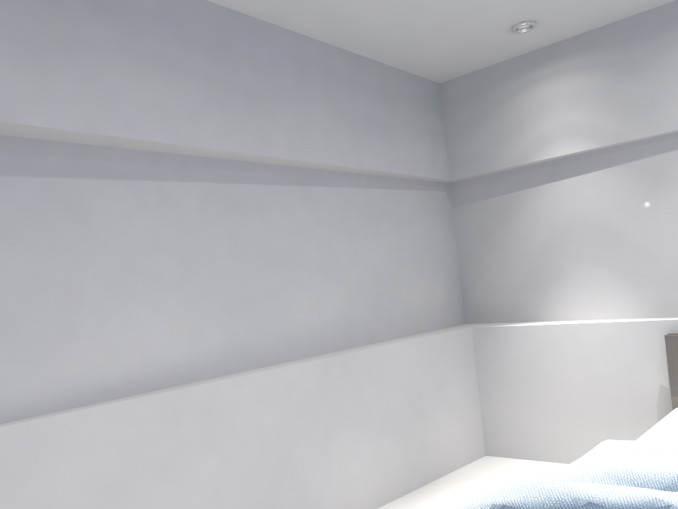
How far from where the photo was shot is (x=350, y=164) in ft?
11.8

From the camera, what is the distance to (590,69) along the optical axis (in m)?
3.76

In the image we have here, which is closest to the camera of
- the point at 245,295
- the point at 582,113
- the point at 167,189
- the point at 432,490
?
the point at 167,189

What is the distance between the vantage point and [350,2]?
307 cm

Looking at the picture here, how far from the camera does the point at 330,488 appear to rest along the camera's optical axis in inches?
124

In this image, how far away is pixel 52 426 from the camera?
88.2 inches

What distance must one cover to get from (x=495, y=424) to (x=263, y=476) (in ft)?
6.24

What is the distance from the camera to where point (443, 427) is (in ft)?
12.6

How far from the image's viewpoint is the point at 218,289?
2.94 meters

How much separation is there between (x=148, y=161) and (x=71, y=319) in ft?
2.63

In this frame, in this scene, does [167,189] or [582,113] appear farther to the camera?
[582,113]

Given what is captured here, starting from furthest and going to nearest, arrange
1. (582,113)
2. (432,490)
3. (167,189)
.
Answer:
(582,113)
(432,490)
(167,189)

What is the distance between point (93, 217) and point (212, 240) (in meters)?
0.60

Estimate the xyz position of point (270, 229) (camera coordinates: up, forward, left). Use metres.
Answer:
(0.14, 3.23, 0.38)

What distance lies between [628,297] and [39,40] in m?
3.49

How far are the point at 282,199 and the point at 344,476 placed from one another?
1.57 metres

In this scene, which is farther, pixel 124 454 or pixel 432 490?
pixel 432 490

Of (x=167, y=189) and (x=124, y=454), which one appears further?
(x=167, y=189)

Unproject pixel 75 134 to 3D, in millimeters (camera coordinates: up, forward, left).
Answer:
(485, 2383, 1068)

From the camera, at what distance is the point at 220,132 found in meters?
2.87

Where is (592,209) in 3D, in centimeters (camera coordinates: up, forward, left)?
(30, 385, -166)

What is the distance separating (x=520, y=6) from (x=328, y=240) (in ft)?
5.63

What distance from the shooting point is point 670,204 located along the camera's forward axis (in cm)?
353
